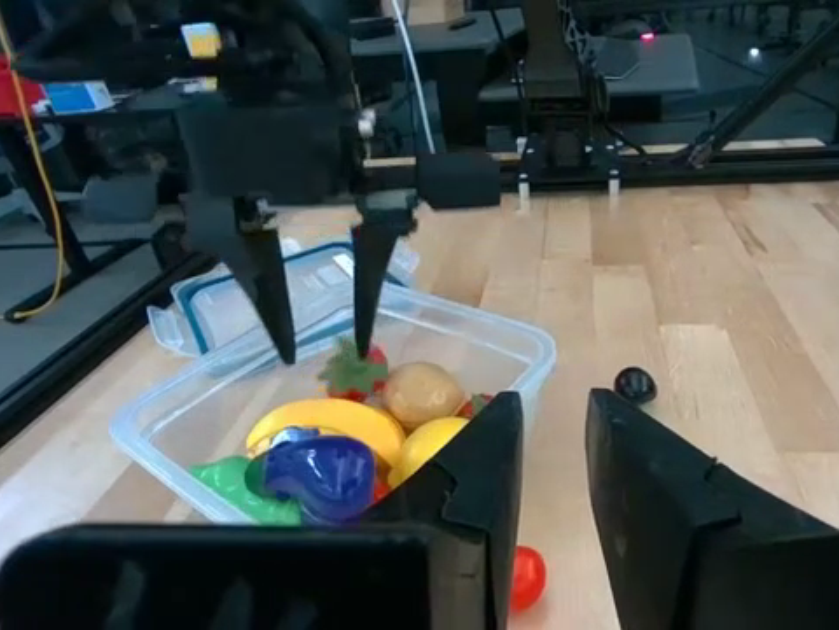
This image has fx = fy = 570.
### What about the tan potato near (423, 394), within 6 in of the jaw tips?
No

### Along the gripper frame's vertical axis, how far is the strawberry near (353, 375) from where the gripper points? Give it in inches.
It's 3.3 in down in the gripper's frame.

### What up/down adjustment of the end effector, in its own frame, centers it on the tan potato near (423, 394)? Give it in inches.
Go 3.7 in down.

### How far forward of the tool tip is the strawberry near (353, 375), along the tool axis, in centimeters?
Approximately 19.8 cm.

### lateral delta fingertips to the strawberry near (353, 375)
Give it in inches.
Roughly 3.8 in to the left.

